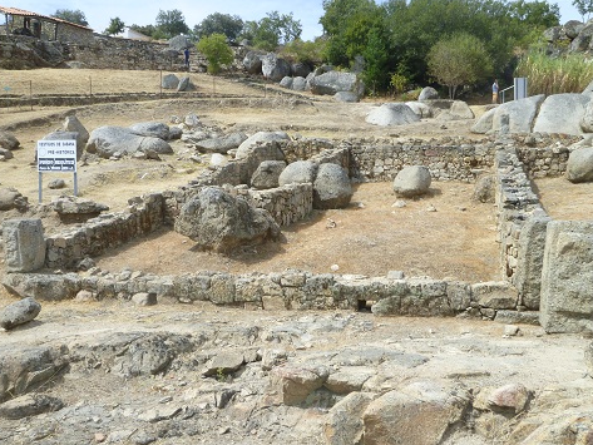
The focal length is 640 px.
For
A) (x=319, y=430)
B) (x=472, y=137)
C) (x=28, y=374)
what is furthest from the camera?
(x=472, y=137)

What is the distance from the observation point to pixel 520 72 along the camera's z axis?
27987 millimetres

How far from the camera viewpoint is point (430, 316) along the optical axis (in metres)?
7.57

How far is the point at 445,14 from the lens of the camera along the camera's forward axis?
125 ft

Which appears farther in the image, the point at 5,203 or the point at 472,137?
the point at 472,137

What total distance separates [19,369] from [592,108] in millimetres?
19309

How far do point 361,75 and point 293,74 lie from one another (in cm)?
660

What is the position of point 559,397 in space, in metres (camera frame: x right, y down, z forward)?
(1.85, 1.23, 4.55)

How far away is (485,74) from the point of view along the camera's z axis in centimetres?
3578

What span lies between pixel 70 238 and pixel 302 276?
181 inches

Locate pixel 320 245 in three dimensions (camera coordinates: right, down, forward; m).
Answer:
(0.44, 0.42, 11.86)

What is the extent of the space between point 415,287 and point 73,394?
3.96m

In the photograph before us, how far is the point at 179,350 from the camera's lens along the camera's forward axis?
6.29 metres

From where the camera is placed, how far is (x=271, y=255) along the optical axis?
11.6 metres

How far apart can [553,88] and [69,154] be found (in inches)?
781

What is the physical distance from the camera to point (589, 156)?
1568cm

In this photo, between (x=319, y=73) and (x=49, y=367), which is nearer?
(x=49, y=367)

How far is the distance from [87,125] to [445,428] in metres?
23.1

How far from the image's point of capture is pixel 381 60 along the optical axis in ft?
124

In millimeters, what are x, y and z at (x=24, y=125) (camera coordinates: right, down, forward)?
(-10026, -3558, 23573)

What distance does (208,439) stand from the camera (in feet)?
16.1

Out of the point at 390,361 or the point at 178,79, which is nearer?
the point at 390,361

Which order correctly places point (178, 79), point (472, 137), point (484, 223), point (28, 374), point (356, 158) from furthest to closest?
point (178, 79) → point (472, 137) → point (356, 158) → point (484, 223) → point (28, 374)
